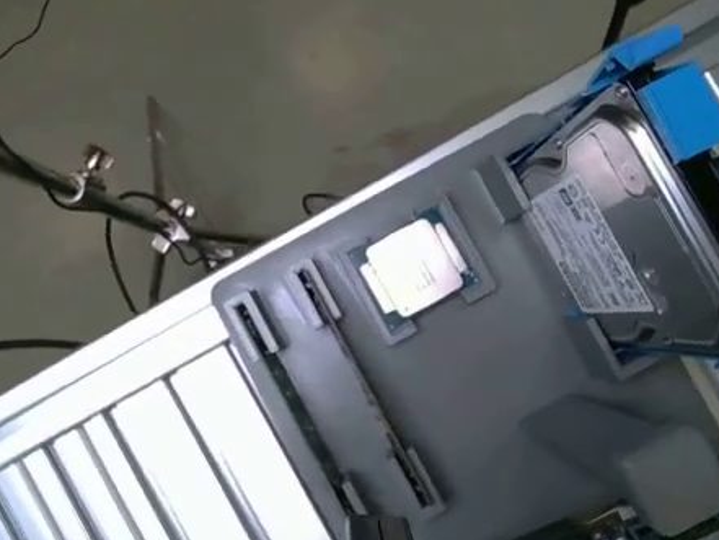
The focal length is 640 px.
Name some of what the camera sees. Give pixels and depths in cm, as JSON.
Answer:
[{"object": "ram", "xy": [305, 423], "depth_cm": 32.9}, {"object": "processor chip", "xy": [416, 270], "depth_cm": 33.7}, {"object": "grey tray", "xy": [522, 367], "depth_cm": 34.8}, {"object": "blue bracket", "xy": [687, 111], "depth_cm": 20.2}]

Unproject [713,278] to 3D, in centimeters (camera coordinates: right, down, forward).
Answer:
(11.2, 0.3, 20.9)

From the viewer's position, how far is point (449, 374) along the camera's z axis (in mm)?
346

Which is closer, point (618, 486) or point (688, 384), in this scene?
point (618, 486)

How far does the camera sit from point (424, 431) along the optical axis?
344mm

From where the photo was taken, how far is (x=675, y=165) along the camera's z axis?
206 mm

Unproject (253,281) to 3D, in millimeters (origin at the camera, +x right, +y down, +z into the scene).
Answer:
(-58, 6, 349)

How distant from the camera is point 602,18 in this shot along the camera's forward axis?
1266 millimetres

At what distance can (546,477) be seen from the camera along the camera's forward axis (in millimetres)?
344

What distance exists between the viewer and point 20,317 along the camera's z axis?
119.6 centimetres

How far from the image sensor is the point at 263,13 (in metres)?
1.261

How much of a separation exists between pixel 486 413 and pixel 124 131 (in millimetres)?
1085

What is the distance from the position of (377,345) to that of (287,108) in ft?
3.202

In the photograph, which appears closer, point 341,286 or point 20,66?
point 341,286

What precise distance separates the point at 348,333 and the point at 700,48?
25.3cm

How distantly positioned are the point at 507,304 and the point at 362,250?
84 millimetres

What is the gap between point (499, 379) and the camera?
34.7cm

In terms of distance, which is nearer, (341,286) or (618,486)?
(618,486)
